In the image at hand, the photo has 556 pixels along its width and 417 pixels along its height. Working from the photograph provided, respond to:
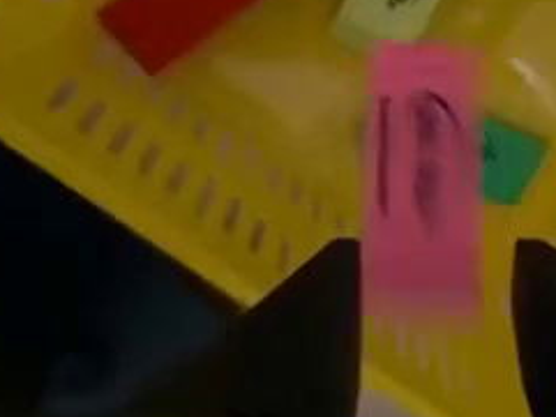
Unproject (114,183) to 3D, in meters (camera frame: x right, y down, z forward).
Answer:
(-0.032, -0.005, 0.154)

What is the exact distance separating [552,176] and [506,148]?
18 millimetres

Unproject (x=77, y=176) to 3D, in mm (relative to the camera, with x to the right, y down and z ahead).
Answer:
(-38, -7, 152)

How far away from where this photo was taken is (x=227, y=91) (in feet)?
0.630

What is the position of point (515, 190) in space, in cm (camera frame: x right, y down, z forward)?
(6.6, -0.5, 20.0)

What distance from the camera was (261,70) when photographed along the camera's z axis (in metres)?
0.190

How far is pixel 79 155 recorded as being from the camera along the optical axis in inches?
6.03

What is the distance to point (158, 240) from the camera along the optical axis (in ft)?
0.515

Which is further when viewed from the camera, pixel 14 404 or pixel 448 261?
pixel 14 404

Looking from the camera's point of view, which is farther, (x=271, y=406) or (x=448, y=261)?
(x=448, y=261)

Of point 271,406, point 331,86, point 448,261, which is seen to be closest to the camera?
point 271,406

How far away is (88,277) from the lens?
0.201 metres

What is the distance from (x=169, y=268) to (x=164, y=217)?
0.049 metres

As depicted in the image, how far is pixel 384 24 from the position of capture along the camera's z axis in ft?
0.597

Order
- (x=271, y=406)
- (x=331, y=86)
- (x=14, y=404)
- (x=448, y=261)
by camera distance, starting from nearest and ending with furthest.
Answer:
(x=271, y=406) < (x=448, y=261) < (x=14, y=404) < (x=331, y=86)

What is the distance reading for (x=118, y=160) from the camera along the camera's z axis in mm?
160

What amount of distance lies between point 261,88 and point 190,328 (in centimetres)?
6.8

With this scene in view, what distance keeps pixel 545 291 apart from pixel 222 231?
0.301 ft

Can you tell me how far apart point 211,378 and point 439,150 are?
0.259 ft

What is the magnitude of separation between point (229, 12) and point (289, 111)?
32 mm

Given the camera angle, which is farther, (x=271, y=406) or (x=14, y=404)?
(x=14, y=404)

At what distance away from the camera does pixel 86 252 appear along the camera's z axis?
0.652 feet

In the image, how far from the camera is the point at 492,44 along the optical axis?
0.615ft
